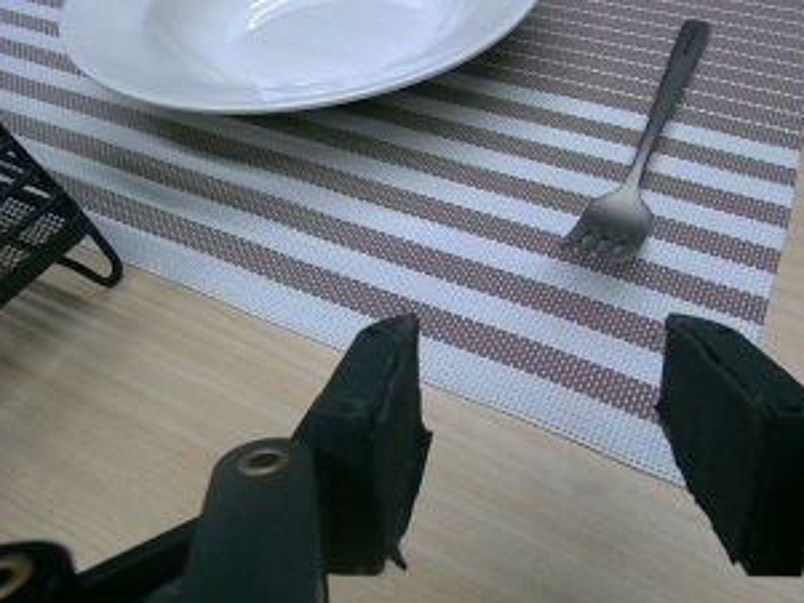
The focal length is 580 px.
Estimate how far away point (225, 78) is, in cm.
25.4
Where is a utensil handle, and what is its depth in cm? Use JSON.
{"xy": [693, 36], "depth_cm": 27.2}
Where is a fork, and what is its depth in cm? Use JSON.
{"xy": [610, 230], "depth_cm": 19.9}
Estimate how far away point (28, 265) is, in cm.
16.4
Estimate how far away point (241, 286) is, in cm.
19.6
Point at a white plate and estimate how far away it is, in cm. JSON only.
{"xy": [217, 57], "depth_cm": 26.8}
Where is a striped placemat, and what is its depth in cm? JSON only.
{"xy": [351, 214], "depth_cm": 21.4}
